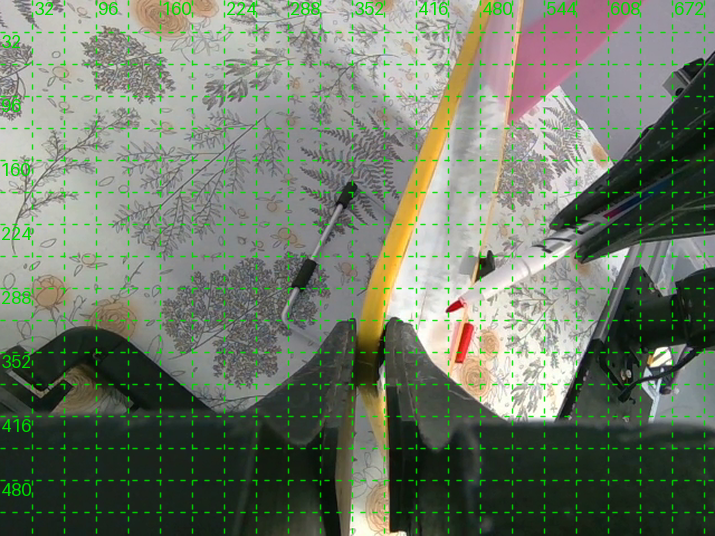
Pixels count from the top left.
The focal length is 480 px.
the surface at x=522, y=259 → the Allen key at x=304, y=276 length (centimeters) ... 23
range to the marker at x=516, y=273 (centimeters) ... 18
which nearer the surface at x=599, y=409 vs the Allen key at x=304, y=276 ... Allen key at x=304, y=276
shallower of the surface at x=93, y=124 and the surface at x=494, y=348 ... surface at x=93, y=124
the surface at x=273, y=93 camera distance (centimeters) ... 43
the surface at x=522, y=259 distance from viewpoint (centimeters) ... 18
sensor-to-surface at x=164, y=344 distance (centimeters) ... 32
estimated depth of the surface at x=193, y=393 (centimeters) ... 32
